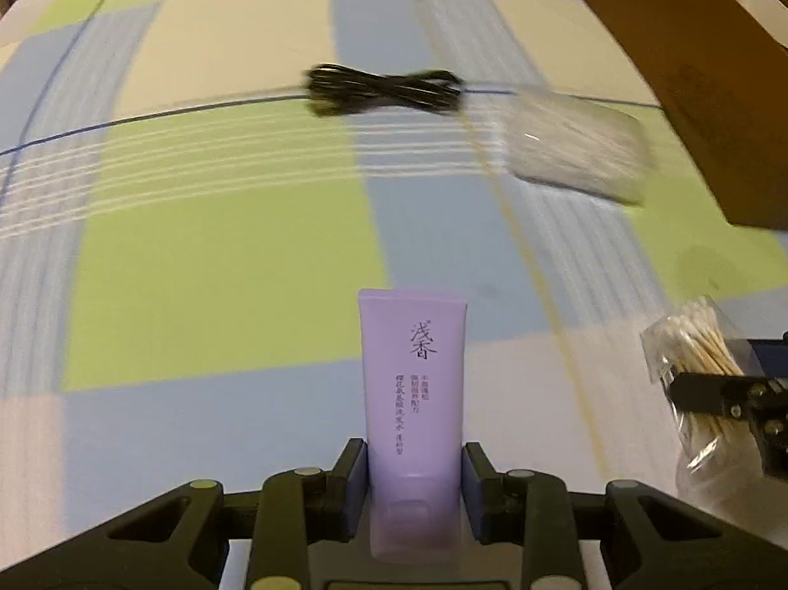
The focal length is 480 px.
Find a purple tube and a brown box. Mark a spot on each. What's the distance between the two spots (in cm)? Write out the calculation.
Purple tube: at (413, 451), depth ~ 13.5 cm
Brown box: at (779, 157), depth ~ 21.4 cm
Difference in the image plane ~ 26.4 cm
Depth difference = 21.4 - 13.5 = 7.9 cm
Distance = sqrt(difference in the image plane**2 + depth difference**2) = sqrt(26.4**2 + 7.9**2) = 27.6 cm
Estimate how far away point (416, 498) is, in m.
0.134
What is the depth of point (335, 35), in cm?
28.4
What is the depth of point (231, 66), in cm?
25.6
